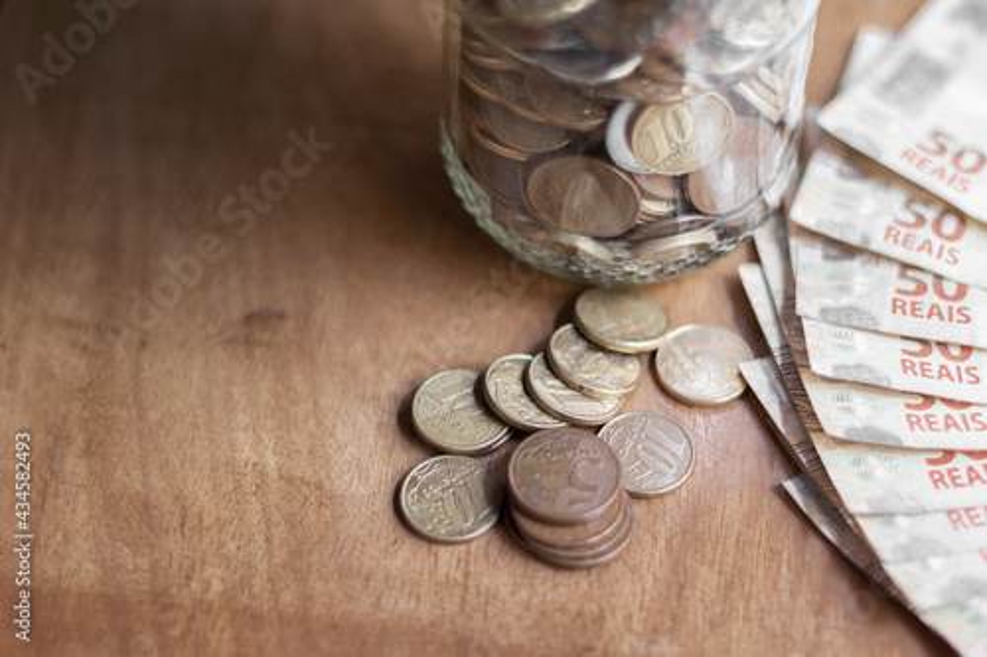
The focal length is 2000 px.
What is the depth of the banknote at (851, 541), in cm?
38.7
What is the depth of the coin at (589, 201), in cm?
39.1
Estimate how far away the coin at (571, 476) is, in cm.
38.1
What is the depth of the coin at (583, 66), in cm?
36.7
